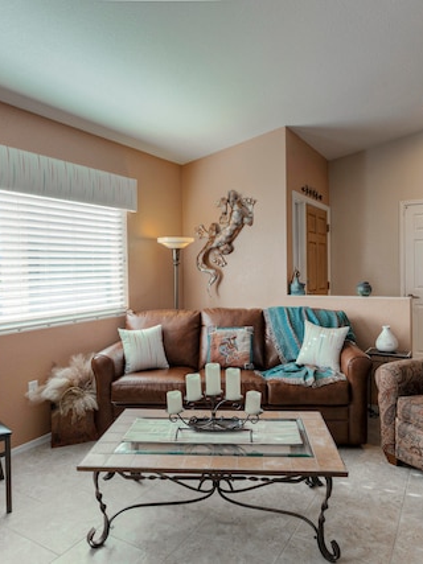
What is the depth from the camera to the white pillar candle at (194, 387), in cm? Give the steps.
Edges: (194, 373), (194, 402)
Actual size across the line of sight ≈ 15.0 cm
Size in the image = 402 - 373 = 29 px
Focal length ≈ 410 px
Depth = focal length × actual size / size in the image = 410 × 15.0 / 29 = 212.1 cm
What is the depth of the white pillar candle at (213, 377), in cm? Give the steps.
Edges: (212, 362), (213, 396)
Actual size across the line of sight ≈ 17.8 cm
Size in the image = √((213 - 212)² + (396 - 362)²) = 34 px
Depth = focal length × actual size / size in the image = 410 × 17.8 / 34 = 214.6 cm
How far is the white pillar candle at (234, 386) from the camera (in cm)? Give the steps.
Edges: (233, 367), (234, 401)
Actual size across the line of sight ≈ 17.2 cm
Size in the image = √((234 - 233)² + (401 - 367)²) = 34 px
Depth = focal length × actual size / size in the image = 410 × 17.2 / 34 = 207.4 cm
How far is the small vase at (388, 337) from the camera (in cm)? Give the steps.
Edges: (386, 325), (386, 353)
Actual size across the line of sight ≈ 23.2 cm
Size in the image = 353 - 325 = 28 px
Depth = focal length × actual size / size in the image = 410 × 23.2 / 28 = 339.7 cm
